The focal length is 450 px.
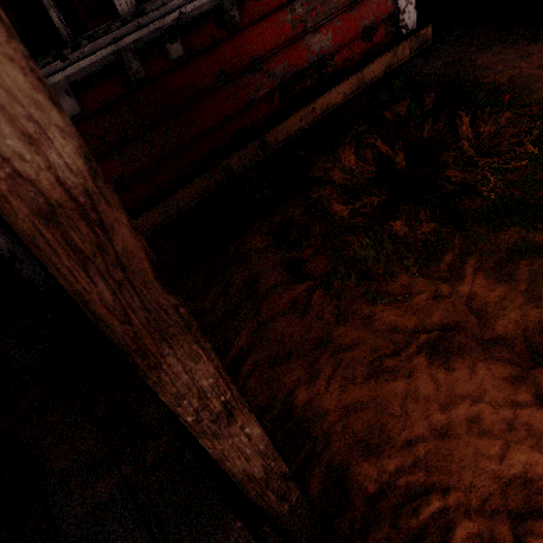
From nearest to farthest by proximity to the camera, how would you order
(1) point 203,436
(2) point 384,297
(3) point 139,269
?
(3) point 139,269 → (1) point 203,436 → (2) point 384,297

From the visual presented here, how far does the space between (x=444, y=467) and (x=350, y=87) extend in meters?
2.51

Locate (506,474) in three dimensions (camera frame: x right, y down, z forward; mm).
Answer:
(958, 831, 1848)

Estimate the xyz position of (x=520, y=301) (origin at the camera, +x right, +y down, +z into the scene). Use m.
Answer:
(1.29, 0.16, 2.35)

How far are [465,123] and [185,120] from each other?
176cm

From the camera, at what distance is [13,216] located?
1.90ft

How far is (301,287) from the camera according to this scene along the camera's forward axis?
283cm

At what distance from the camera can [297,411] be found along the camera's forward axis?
7.37ft

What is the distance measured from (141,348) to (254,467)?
2.02 ft

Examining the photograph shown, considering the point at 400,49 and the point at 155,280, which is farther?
the point at 400,49

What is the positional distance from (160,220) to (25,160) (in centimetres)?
221

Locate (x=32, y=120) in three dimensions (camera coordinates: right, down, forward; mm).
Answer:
(-296, -187, 544)

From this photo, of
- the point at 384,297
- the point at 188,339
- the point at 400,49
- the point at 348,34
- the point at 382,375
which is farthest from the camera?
the point at 400,49

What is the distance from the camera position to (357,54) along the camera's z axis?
3244mm

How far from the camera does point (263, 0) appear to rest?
2626 mm

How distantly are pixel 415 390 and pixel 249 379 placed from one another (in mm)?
871

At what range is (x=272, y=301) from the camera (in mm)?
2799

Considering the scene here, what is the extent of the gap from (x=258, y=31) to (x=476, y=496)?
106 inches

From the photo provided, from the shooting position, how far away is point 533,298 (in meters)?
2.34

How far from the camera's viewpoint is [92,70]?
86.0 inches

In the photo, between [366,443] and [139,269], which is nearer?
[139,269]

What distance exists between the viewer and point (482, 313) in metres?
2.37

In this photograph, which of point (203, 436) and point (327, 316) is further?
point (327, 316)
